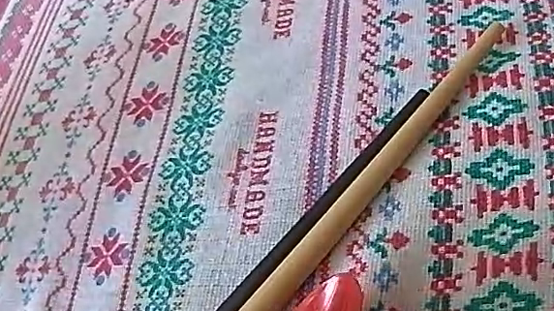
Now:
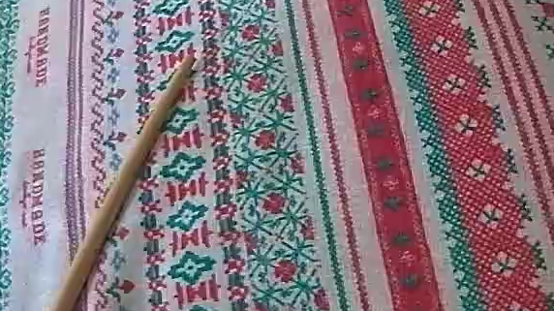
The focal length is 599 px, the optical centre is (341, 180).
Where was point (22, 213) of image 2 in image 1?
[231, 190]
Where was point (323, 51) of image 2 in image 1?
out of view
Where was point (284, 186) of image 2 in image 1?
out of view
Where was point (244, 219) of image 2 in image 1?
out of view
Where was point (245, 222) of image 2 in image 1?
out of view
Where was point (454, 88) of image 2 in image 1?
out of view
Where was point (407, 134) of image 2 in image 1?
out of view
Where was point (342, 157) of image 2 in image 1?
out of view
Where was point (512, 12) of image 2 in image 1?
out of view
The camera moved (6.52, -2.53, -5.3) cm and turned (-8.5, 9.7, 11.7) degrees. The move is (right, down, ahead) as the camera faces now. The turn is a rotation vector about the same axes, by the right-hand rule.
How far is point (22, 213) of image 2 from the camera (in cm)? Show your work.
In image 1: (231, 190)
Lens distortion: too large to triangulate
Depth by eye ≈ 21.1 cm
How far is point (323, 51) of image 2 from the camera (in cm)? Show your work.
In image 1: out of view, so can't triangulate
Depth by eye ≈ 19.9 cm
